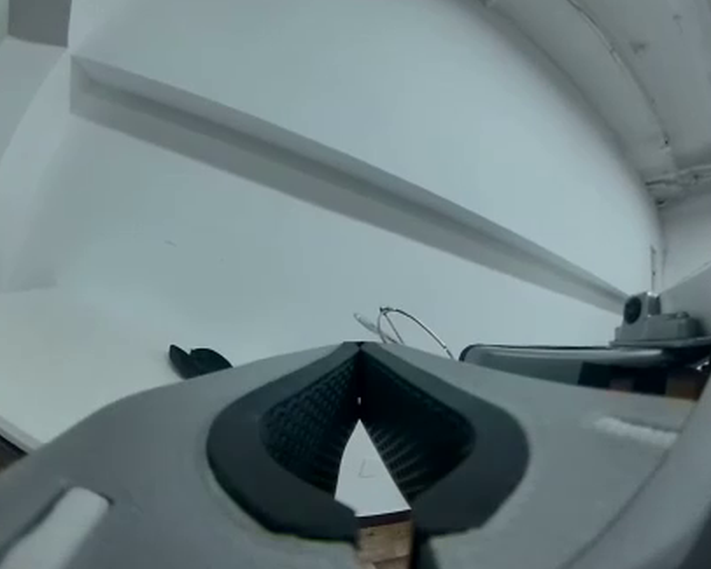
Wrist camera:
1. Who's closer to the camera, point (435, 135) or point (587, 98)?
point (435, 135)
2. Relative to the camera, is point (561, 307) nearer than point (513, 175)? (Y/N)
N
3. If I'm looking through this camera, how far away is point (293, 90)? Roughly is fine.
68 cm
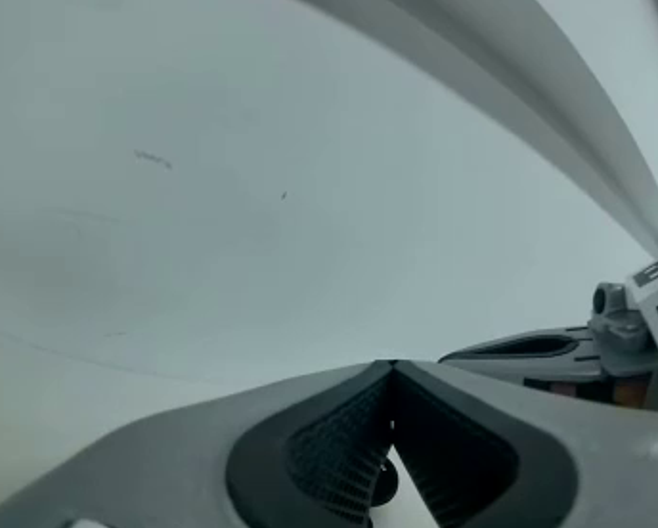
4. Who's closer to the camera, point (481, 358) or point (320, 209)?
point (481, 358)
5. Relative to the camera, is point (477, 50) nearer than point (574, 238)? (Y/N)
Y
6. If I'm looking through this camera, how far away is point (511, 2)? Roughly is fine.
31 cm
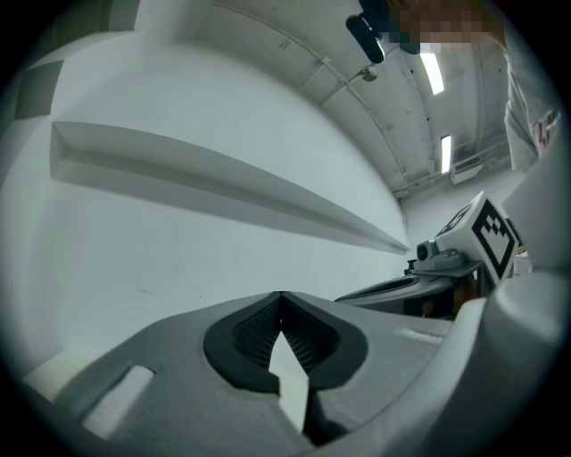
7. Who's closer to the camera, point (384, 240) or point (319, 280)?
point (319, 280)
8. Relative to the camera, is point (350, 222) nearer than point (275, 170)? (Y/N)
N
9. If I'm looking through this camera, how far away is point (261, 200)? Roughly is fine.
62 cm
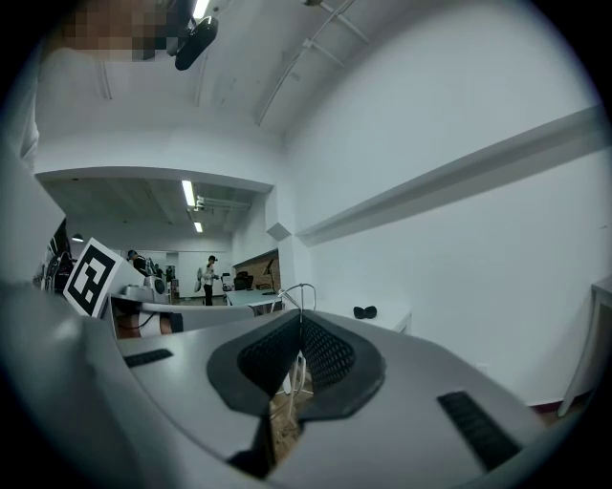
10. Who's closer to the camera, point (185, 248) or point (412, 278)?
point (412, 278)
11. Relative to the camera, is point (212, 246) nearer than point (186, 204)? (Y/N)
N
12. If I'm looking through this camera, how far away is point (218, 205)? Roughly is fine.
329 cm
